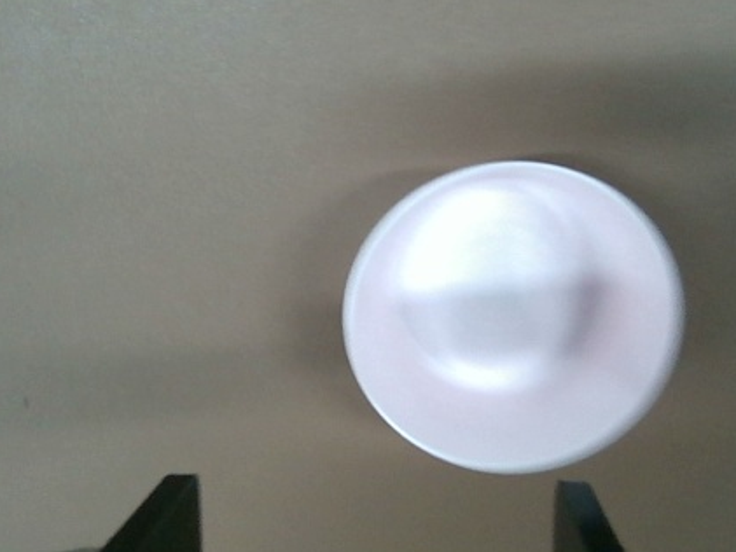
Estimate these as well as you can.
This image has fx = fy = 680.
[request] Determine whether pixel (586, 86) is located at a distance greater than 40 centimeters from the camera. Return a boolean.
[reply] False
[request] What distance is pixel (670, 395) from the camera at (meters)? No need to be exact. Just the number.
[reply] 0.29
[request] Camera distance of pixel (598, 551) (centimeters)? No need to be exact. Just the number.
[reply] 12
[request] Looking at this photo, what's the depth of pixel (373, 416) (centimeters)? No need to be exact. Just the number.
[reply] 31
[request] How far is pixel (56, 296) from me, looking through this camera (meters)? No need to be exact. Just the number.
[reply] 0.30
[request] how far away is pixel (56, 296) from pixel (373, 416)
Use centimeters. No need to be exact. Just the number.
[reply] 15
